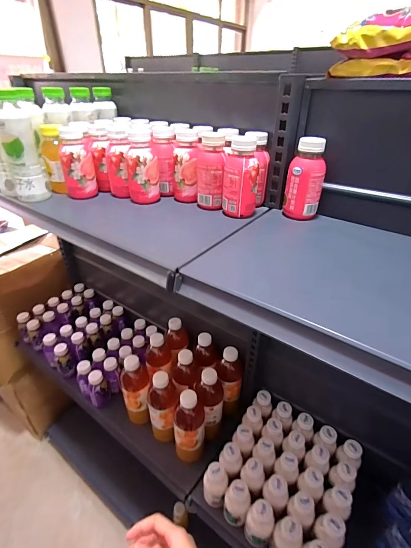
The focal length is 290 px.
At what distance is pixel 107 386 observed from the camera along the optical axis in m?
0.933

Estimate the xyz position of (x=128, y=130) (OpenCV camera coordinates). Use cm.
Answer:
(-14.4, -26.9, 54.9)

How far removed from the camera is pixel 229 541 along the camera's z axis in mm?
689

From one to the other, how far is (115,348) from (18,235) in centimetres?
91.6

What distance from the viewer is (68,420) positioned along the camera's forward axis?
1.589 metres

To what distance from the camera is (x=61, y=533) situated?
1.264 meters

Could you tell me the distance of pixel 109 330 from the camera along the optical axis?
1.126 meters

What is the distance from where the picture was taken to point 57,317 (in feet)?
3.758

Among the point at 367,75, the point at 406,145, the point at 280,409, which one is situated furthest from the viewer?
the point at 280,409

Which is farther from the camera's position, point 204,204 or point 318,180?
point 204,204

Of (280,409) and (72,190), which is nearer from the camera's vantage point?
(72,190)

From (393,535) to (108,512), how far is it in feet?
4.133

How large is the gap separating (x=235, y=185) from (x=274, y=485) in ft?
2.134

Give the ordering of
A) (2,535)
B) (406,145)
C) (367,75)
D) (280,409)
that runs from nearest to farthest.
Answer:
(367,75)
(406,145)
(280,409)
(2,535)

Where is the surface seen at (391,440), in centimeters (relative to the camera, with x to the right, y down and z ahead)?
(46.3, 41.5, 72.7)

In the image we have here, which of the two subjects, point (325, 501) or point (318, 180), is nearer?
point (318, 180)

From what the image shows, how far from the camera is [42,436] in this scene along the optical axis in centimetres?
154.1

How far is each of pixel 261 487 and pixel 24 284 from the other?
109.0 centimetres

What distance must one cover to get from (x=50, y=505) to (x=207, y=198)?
162.7cm

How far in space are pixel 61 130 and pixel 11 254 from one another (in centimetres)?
101.9

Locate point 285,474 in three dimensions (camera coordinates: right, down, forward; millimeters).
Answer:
(192, 483, 704)

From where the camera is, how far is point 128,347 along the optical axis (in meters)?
0.981

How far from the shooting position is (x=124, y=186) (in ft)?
1.916
